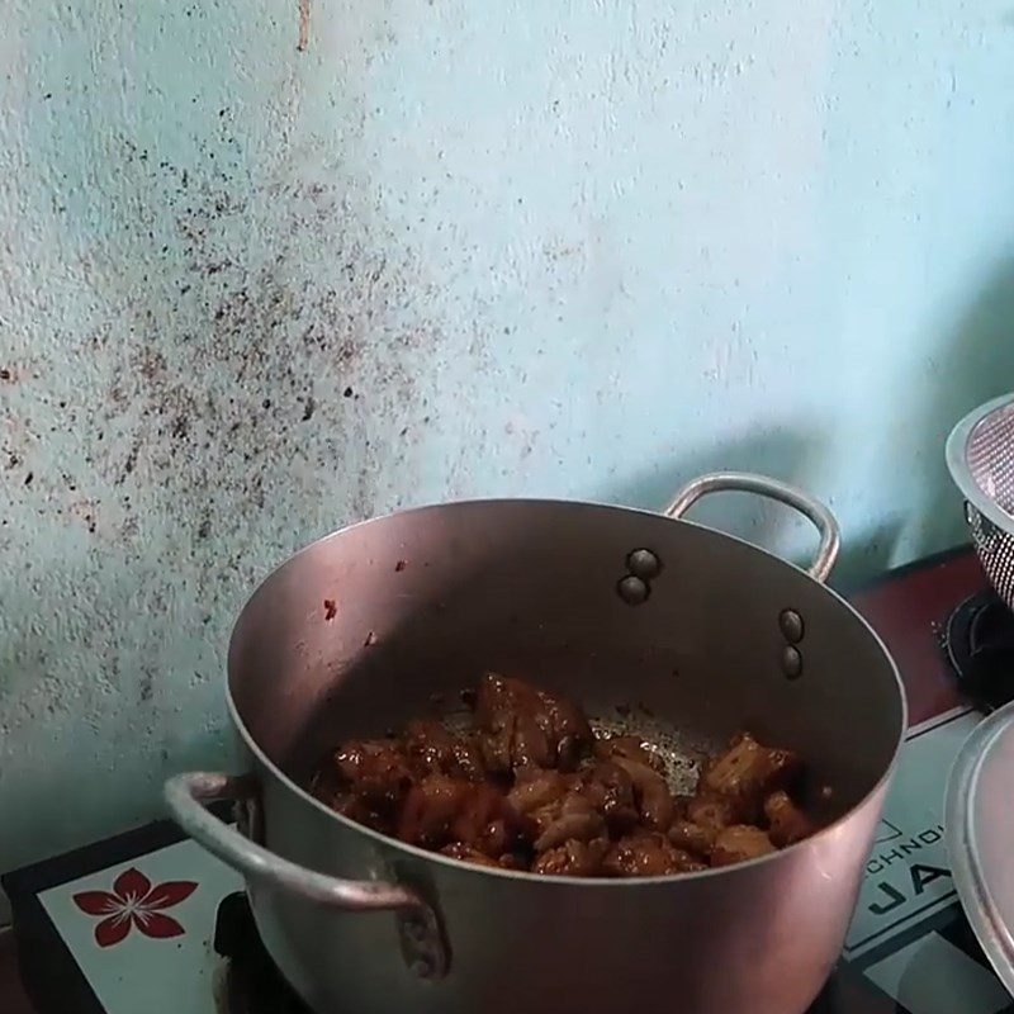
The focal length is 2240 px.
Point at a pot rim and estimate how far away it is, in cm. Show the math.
Location: (520, 872)
Edges: (226, 674), (900, 750)
Size in pixels = √((900 - 226)² + (750 - 674)²) = 678 px
Physical size ≈ 19.3 cm
Distance from the camera = focal length · physical size / size in pixels = 2240 · 19.3 / 678 = 63.8 cm
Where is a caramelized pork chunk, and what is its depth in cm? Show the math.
Location: (529, 726)
Edges: (475, 706), (588, 749)
Size in pixels = √((588 - 475)² + (749 - 706)²) = 121 px
Physical size ≈ 4.4 cm
Distance from the camera = focal length · physical size / size in pixels = 2240 · 4.4 / 121 = 81.5 cm
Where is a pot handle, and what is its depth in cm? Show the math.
Location: (301, 877)
Edges: (164, 789), (448, 961)
Size in pixels = √((448 - 164)² + (961 - 789)²) = 332 px
Physical size ≈ 9.5 cm
Distance from the camera = focal length · physical size / size in pixels = 2240 · 9.5 / 332 = 64.1 cm
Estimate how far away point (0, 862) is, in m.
0.806
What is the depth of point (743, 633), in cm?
82.6
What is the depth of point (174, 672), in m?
0.811
